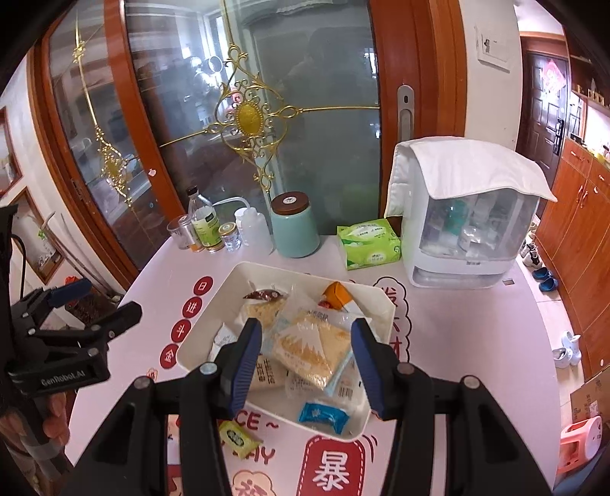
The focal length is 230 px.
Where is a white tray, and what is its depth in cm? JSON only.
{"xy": [223, 309], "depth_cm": 43.2}
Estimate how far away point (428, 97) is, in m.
0.33
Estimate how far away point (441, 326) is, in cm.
38.5
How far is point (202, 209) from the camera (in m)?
0.57
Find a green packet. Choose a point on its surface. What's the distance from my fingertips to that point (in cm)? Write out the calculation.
Where the fingertips would meet: pixel (307, 326), depth ≈ 12.9 cm
Green packet: pixel (369, 243), depth ≈ 48.7 cm
Forward = object depth - fingertip depth = 48.7 - 12.9 = 35.8 cm
Right of the fingertips ≈ 13.6 cm
Down from the fingertips ≈ -7.7 cm
Total distance = √(forward² + right² + down²) = √(35.8² + 13.6² + (-7.7)²) = 39.1 cm
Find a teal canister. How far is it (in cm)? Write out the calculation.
Pixel: (295, 233)
Edges: (285, 192), (301, 257)
Apparent size = √((301 - 285)² + (257 - 192)²) = 67 px
Actual size ≈ 16.0 cm
Distance from the camera = focal length × actual size / apparent size = 230 × 16.0 / 67 = 54.9 cm
